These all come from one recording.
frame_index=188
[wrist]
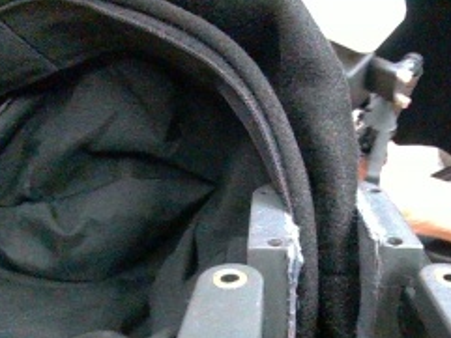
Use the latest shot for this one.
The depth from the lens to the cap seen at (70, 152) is 172 millimetres.
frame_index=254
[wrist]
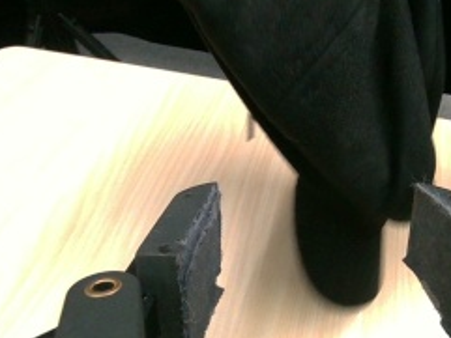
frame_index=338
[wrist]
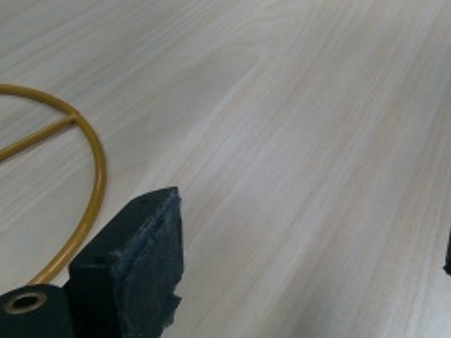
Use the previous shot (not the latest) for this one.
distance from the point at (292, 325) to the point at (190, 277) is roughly 229 millimetres
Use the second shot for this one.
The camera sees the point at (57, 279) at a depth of 319 millimetres.
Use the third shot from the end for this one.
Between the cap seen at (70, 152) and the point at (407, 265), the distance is 140 millimetres.
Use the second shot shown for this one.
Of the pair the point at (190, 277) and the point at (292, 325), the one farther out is the point at (292, 325).
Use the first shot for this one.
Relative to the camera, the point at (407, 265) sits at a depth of 73 millimetres.
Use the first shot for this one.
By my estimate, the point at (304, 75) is 101 millimetres from the camera.
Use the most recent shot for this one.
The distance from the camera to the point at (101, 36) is 304 millimetres.
